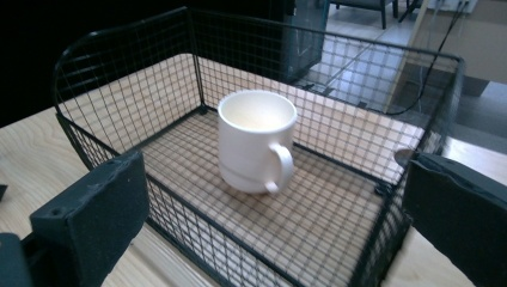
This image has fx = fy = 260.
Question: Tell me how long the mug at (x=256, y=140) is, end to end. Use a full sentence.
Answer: Judging from the image, the mug at (x=256, y=140) is about 4.5 in long.

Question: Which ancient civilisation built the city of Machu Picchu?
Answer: Machu Picchu was built by the Inca civilisation.

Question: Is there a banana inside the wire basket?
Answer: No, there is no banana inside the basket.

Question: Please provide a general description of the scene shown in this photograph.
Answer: A white mug with a handle stands inside a black wire mesh basket on a light wood-grain surface. Dark gripper fingers are visible at the left and right edges of the image. A tiled floor and some furniture can be seen in the background.

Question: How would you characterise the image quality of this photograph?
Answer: Slightly soft and somewhat grainy.

